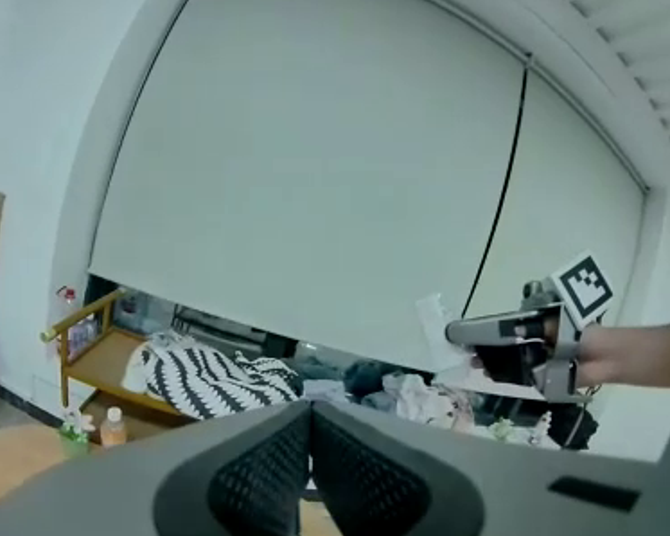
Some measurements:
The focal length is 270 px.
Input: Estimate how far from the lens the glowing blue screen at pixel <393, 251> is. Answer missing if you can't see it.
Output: missing
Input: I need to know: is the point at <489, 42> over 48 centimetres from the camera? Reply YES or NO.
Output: YES
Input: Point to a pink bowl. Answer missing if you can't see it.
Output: missing
